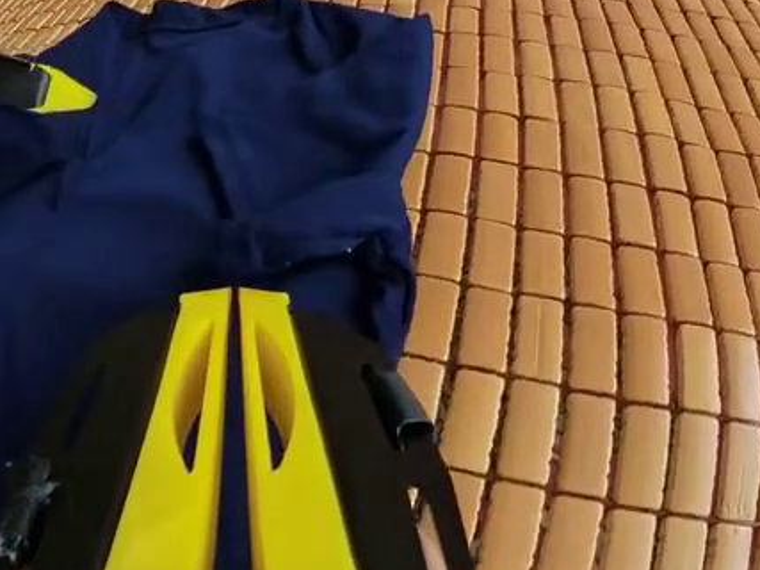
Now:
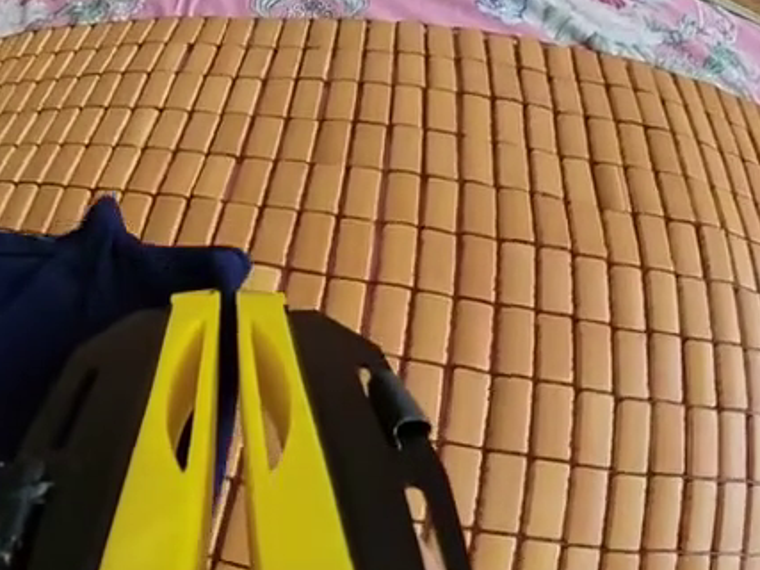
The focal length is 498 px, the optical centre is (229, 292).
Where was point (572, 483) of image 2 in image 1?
[654, 71]
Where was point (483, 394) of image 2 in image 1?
[572, 28]
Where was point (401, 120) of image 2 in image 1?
out of view
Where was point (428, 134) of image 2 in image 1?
out of view
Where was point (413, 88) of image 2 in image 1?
out of view
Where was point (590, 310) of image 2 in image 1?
[636, 0]
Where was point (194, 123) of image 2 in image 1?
out of view
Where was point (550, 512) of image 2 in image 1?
[645, 81]
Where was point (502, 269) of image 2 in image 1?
out of view
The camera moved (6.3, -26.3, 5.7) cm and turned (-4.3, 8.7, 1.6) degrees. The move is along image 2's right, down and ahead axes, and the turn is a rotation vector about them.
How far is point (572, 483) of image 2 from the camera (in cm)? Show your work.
Same point in image 1: (654, 71)
Lens distortion: too large to triangulate
Depth ≈ 20.4 cm
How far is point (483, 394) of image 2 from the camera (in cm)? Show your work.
Same point in image 1: (572, 28)
Lens distortion: too large to triangulate
Depth ≈ 23.3 cm
